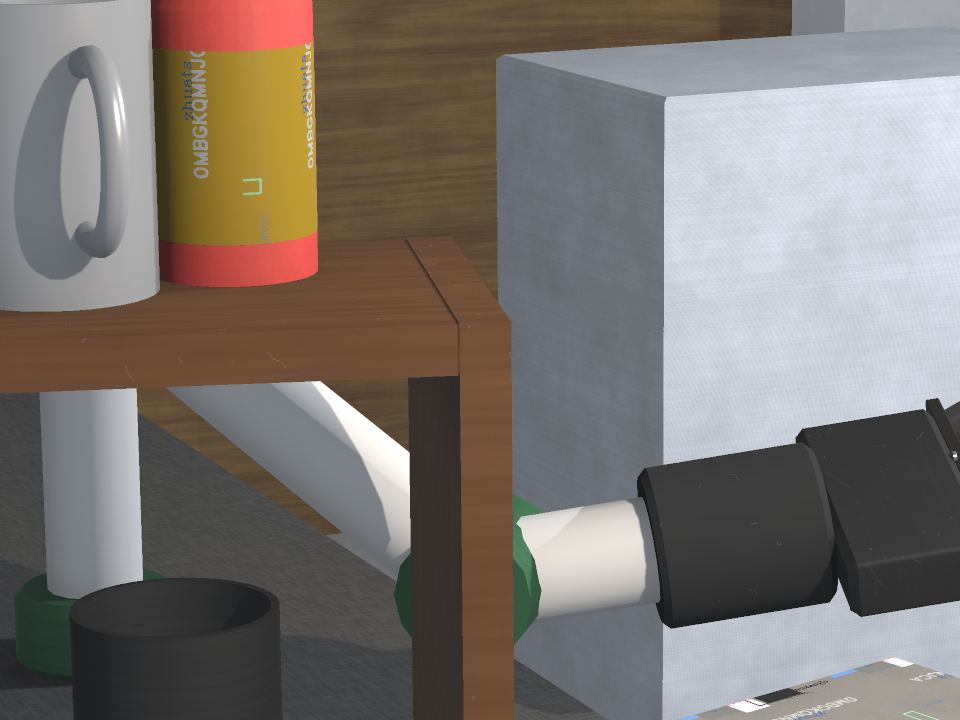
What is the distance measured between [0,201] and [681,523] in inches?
12.81

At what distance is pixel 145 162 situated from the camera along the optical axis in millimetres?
1102

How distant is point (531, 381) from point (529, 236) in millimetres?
114

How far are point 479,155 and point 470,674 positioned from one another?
11.079 feet

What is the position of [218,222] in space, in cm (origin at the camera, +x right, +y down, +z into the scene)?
(-9.3, -4.9, 112.4)

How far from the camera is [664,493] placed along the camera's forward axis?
127.1 cm

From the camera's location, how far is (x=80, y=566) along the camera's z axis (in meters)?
1.42

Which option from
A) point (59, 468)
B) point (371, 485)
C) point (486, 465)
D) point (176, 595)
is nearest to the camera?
point (486, 465)

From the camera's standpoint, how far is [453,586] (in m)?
1.11

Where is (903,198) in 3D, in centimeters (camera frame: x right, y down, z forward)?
(30.9, -11.8, 231.7)

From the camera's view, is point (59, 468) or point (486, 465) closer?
point (486, 465)

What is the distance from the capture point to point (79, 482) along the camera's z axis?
1.41m

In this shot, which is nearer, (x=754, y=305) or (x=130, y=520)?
(x=130, y=520)

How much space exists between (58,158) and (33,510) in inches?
25.76

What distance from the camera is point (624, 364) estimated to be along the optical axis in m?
2.32

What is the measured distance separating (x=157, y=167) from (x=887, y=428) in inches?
14.17

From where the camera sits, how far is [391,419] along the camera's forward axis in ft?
14.67

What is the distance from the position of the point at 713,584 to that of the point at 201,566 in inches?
16.03

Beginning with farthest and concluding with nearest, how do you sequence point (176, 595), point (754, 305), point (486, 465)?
point (754, 305)
point (176, 595)
point (486, 465)

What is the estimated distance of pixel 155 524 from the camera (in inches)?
66.08

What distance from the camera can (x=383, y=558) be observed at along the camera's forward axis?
129.4cm

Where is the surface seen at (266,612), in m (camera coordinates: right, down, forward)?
(-0.077, 0.091, 1.140)

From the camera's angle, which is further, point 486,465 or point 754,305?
point 754,305
